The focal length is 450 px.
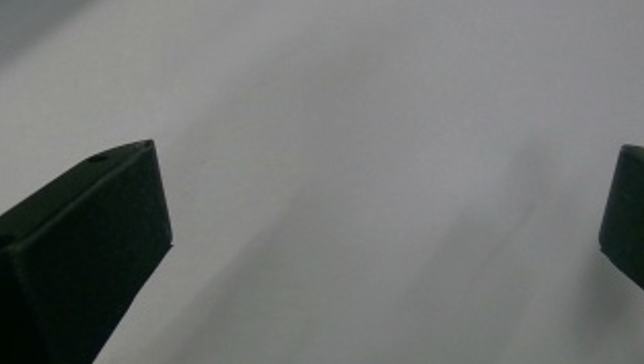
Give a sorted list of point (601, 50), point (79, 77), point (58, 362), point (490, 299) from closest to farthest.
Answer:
point (58, 362)
point (490, 299)
point (601, 50)
point (79, 77)

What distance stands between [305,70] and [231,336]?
0.083 metres

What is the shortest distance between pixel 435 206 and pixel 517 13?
0.245 ft

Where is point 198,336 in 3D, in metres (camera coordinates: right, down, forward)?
(-0.031, 0.040, 0.118)

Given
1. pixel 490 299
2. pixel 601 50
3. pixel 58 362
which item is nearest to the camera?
pixel 58 362

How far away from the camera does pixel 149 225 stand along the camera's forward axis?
0.086 meters

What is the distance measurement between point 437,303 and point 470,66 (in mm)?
74

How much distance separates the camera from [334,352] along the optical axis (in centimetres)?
11.2

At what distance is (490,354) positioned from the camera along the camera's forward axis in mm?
106

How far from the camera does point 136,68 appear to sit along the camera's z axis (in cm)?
15.6

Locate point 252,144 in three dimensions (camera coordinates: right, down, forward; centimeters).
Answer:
(-2.1, -1.1, 13.8)

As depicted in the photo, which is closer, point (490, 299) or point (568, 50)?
point (490, 299)

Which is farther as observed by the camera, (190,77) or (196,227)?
(190,77)

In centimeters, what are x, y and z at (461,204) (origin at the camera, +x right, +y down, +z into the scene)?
(3.9, 0.6, 12.1)

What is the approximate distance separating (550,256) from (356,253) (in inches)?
1.99

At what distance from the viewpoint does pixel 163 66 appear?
0.507 ft

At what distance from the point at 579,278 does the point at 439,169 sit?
4.6 centimetres

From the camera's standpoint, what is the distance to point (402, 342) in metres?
0.110

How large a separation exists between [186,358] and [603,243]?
0.104 m

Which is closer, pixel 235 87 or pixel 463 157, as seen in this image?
pixel 463 157

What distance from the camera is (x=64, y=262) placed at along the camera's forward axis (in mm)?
66

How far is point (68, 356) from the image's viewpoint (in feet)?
0.218

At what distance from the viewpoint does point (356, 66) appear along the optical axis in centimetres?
14.4
